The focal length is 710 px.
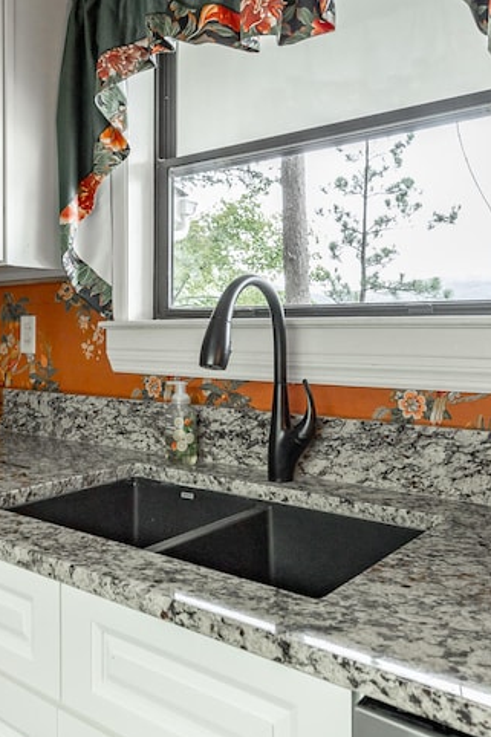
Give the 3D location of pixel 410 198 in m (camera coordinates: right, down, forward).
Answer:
(0.36, -0.38, 1.55)

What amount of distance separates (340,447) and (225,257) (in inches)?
25.2

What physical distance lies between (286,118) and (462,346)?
766 mm

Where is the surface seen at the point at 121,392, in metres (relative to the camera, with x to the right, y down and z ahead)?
(-0.34, 0.06, 1.94)

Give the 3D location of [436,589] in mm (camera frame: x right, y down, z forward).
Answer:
(241, 277, 908)

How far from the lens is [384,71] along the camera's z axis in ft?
5.12

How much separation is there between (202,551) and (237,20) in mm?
1117

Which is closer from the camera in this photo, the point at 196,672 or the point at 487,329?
the point at 196,672

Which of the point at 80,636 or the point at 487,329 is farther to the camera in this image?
the point at 487,329

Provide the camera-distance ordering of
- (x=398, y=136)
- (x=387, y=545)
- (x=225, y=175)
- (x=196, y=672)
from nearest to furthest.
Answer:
1. (x=196, y=672)
2. (x=387, y=545)
3. (x=398, y=136)
4. (x=225, y=175)

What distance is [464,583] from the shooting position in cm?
93

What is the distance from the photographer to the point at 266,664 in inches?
31.8

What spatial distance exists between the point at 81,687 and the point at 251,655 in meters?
0.33

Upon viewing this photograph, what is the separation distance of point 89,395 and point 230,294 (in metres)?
0.80

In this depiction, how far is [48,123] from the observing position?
6.08ft

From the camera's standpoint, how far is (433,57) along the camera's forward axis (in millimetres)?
1492

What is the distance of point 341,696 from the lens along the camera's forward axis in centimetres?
74

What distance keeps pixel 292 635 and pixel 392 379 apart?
0.74 meters

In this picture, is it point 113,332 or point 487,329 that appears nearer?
point 487,329

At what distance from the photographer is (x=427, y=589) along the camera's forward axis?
908 mm

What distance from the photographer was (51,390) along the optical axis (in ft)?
6.92

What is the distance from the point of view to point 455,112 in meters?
1.46

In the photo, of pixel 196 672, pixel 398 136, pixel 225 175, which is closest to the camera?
pixel 196 672
